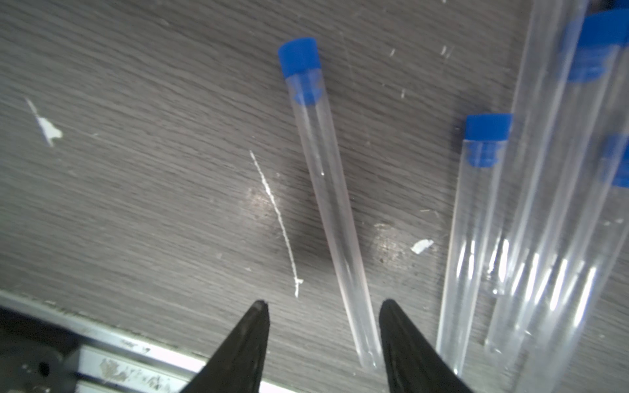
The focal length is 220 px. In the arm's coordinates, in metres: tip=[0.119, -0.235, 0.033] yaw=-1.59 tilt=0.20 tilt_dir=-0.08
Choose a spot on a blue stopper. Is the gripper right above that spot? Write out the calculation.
Blue stopper: at (488, 127)
Where the gripper would land: (317, 275)
Offset right in the image: about 0.069 m
Offset up in the image: about 0.074 m
Image right, in the arm's axes = (cos(yaw), sin(yaw)) = (cos(-1.59), sin(-1.59)) = (-0.019, -1.000)
Image up, in the arm's axes = (-sin(yaw), cos(yaw)) = (1.000, -0.019)
Move = offset right * image right + offset up * image up = 0.069 * (-0.019, -1.000) + 0.074 * (1.000, -0.019) = (0.073, -0.070) m
New position = tip + move = (0.119, -0.235) + (0.073, -0.070) = (0.192, -0.305) m
Distance to move = sqrt(0.073^2 + (-0.070)^2) = 0.101 m
Lined up (within 0.02 m)? 0.101 >= 0.02, so no
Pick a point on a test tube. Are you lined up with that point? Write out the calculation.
Test tube: at (298, 52)
Where the gripper would land: (317, 275)
Offset right in the image: about -0.007 m
Offset up in the image: about 0.099 m
Image right, in the arm's axes = (cos(yaw), sin(yaw)) = (cos(-1.59), sin(-1.59)) = (-0.019, -1.000)
Image up, in the arm's axes = (-sin(yaw), cos(yaw)) = (1.000, -0.019)
Move = offset right * image right + offset up * image up = -0.007 * (-0.019, -1.000) + 0.099 * (1.000, -0.019) = (0.099, 0.005) m
New position = tip + move = (0.119, -0.235) + (0.099, 0.005) = (0.218, -0.230) m
Distance to move = sqrt(0.099^2 + 0.005^2) = 0.099 m
Lined up (within 0.02 m)? 0.099 >= 0.02, so no
